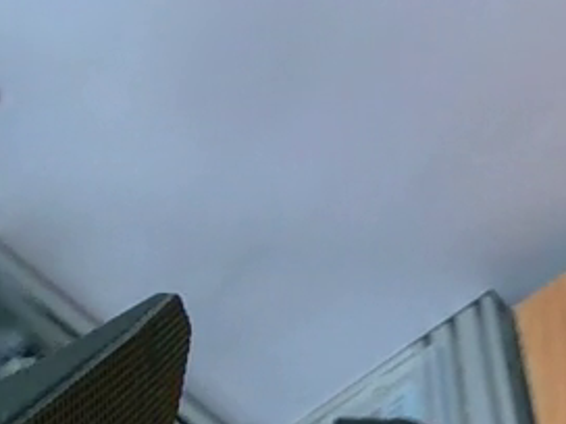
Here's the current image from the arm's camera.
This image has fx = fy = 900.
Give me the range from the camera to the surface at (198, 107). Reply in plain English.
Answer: Looking through the camera, the surface at (198, 107) is about 74.3 centimeters away.
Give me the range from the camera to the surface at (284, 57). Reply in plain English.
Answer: Looking through the camera, the surface at (284, 57) is about 71.4 centimeters away.
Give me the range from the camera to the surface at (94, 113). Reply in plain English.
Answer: Looking through the camera, the surface at (94, 113) is about 75.5 centimeters away.
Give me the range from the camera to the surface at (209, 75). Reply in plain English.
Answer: Looking through the camera, the surface at (209, 75) is about 72.8 centimeters away.
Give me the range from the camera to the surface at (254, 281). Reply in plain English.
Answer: Looking through the camera, the surface at (254, 281) is about 82.0 centimeters away.
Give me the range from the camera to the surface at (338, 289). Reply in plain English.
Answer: Looking through the camera, the surface at (338, 289) is about 81.6 centimeters away.
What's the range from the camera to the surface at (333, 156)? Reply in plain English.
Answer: The distance from the camera to the surface at (333, 156) is 75.1 centimeters.
